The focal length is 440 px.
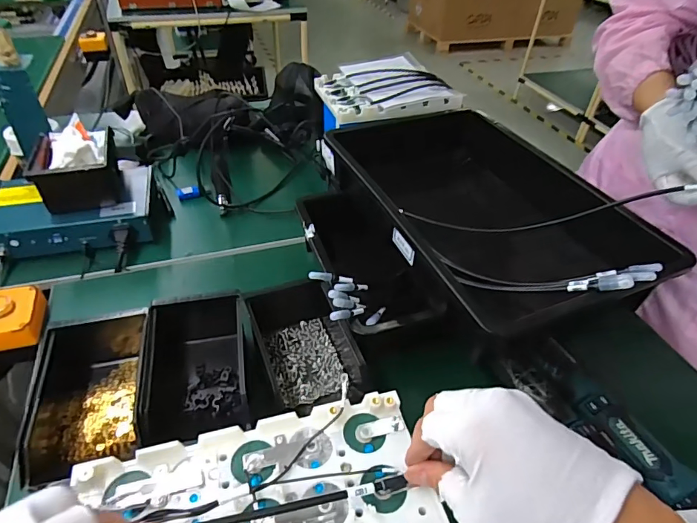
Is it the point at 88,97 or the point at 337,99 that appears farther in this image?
the point at 88,97

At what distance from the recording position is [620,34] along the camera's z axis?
0.614 m

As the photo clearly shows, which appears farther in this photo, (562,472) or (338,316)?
(338,316)

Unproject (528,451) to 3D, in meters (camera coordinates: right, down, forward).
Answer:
(0.098, 0.104, 0.241)

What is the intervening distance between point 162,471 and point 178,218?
53.7 cm

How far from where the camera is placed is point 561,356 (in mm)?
537

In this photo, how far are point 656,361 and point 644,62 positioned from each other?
0.387 metres

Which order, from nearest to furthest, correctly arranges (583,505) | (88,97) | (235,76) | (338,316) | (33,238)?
(583,505)
(338,316)
(33,238)
(88,97)
(235,76)

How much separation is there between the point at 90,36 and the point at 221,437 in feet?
4.920

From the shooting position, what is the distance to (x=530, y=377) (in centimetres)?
50.8

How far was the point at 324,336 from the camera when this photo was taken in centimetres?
58.3

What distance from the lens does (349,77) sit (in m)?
0.857

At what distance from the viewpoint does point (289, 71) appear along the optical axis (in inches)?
37.82

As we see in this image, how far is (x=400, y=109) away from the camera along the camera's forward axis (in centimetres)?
77.3

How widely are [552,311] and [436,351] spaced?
0.150 metres

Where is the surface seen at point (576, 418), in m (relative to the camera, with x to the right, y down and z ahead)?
(0.247, 0.170, 0.477)

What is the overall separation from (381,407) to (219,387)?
0.247m

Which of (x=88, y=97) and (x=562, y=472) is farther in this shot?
(x=88, y=97)

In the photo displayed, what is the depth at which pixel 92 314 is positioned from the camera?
2.013 ft

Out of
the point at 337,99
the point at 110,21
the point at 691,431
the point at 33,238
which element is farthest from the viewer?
the point at 110,21

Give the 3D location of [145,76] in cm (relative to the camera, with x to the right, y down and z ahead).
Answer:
(-103.8, -94.1, 225.0)

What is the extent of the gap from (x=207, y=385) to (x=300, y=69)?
71.6cm

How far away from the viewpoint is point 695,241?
0.548 meters
